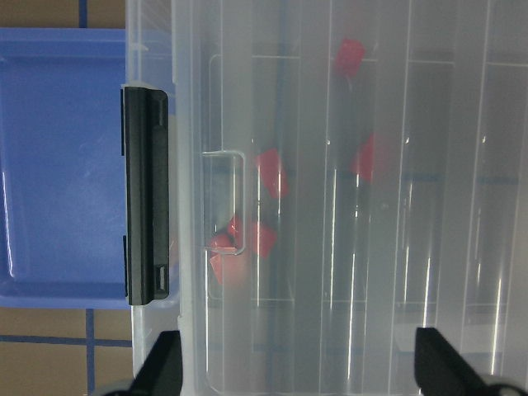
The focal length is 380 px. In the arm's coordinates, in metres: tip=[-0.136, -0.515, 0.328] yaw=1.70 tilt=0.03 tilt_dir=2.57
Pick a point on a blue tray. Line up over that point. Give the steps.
Blue tray: pixel (61, 74)
Where the gripper would land: (274, 221)
Offset right in the image ≈ -0.250 m
Offset up in the image ≈ 0.186 m
Image right, in the arm's axes = (cos(yaw), sin(yaw)) = (cos(1.70), sin(1.70)) = (-0.129, 0.992)
Image up, in the arm's axes = (-sin(yaw), cos(yaw)) = (-0.992, -0.129)
Move = offset right * image right + offset up * image up = -0.250 * (-0.129, 0.992) + 0.186 * (-0.992, -0.129) = (-0.152, -0.272) m
New position = tip + move = (-0.136, -0.515) + (-0.152, -0.272) = (-0.288, -0.787) m
Distance to move = sqrt((-0.152)^2 + (-0.272)^2) = 0.312 m
Lined up already (within 0.02 m)? 0.312 >= 0.02, so no
